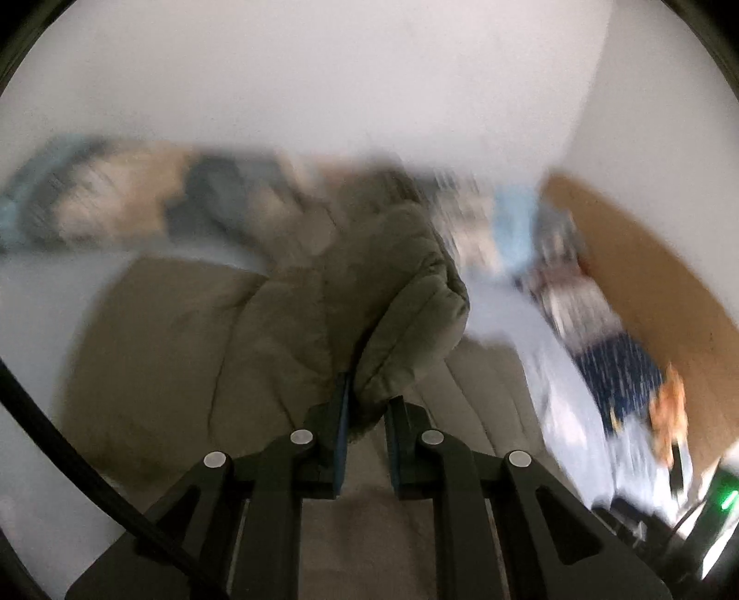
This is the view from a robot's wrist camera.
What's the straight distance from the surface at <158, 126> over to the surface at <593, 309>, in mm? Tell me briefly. Best guess: 1499 millimeters.
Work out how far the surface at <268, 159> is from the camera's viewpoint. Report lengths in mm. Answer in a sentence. It's roughly 695 millimeters from the lens.
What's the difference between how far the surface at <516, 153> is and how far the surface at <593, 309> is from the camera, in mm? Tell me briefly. By about 334 millimeters.
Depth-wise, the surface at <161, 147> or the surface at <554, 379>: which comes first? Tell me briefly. The surface at <554, 379>.
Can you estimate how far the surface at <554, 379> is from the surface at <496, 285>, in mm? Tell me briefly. About 337 millimeters apart.
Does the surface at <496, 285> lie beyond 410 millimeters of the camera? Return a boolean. true
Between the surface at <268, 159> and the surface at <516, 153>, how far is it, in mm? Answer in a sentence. That's roughly 998 millimeters.
